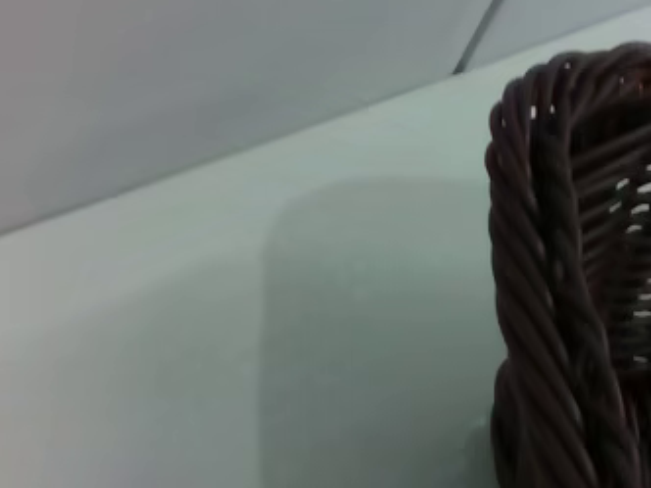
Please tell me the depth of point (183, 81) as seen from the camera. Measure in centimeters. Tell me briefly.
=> Point (183, 81) sits 29.9 centimeters from the camera.
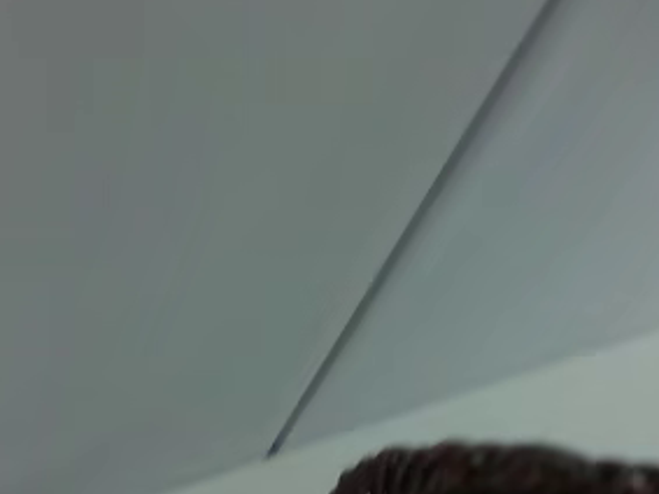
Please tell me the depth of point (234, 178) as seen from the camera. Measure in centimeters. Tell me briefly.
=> Point (234, 178) sits 32.3 centimeters from the camera.
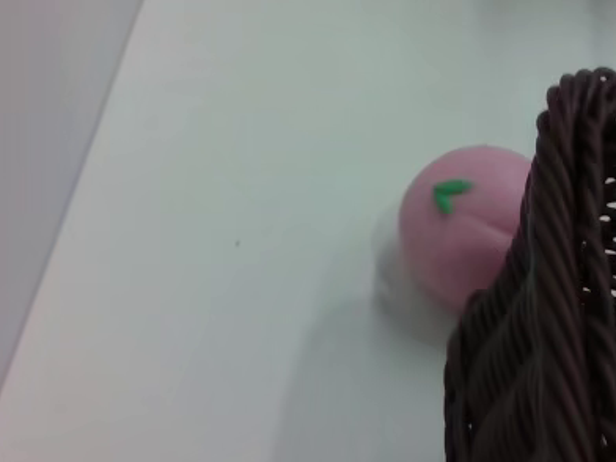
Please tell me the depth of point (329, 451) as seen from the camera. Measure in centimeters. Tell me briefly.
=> Point (329, 451) sits 38.3 centimeters from the camera.
